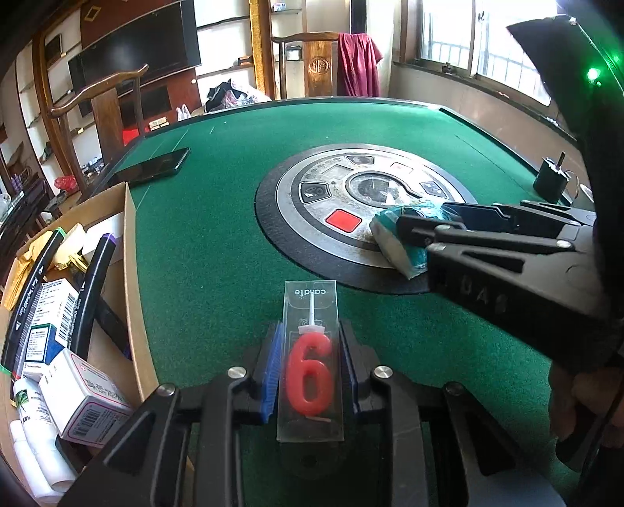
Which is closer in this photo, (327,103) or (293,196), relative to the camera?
(293,196)

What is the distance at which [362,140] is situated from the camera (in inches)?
11.99

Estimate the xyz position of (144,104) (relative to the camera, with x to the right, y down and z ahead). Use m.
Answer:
(-1.441, -1.386, 1.364)

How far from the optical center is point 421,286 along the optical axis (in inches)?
5.79

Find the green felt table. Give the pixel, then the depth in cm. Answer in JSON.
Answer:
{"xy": [218, 242], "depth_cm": 18.0}

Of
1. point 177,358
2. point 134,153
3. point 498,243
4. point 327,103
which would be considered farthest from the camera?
point 327,103

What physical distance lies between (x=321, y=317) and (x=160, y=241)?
6.26 inches

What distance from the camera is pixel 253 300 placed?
0.146 metres

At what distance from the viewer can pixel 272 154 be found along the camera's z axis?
0.277 meters

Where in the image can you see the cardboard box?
(131, 273)

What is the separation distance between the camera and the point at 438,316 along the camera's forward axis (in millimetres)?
133

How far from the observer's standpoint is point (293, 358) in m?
0.109

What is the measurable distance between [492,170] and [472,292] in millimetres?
343

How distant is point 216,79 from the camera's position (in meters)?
1.457

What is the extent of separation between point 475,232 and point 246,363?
0.111 meters

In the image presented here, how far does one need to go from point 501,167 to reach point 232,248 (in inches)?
16.54

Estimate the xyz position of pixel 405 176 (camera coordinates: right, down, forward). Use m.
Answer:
(0.104, -0.094, 0.235)

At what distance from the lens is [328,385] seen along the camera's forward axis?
10.0cm
